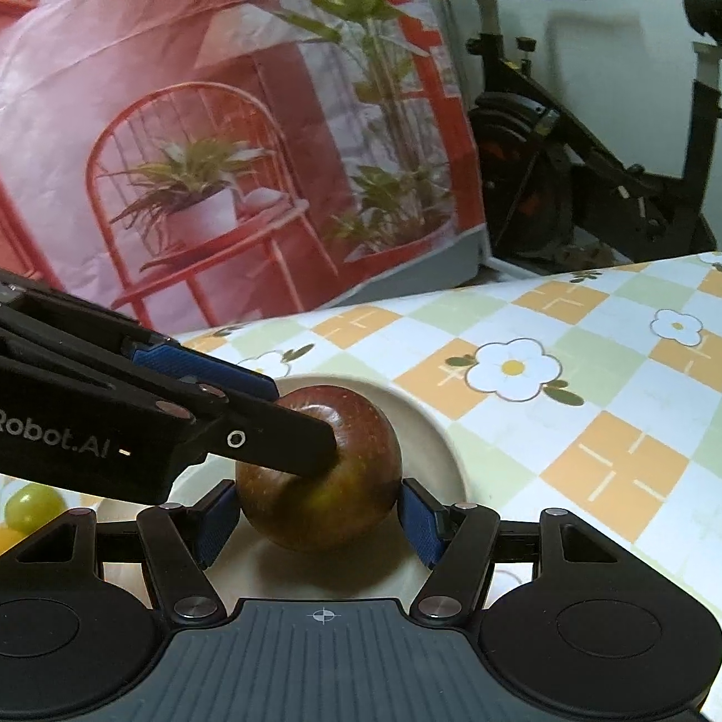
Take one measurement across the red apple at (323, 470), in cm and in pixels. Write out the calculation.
Actual size: about 5.6 cm
Endpoints: (277, 543), (368, 401)
Size in pixels = sqrt((368 - 277)^2 + (543 - 401)^2) = 169 px
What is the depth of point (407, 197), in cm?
96.1
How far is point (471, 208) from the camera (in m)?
1.04
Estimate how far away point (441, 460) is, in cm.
17.1
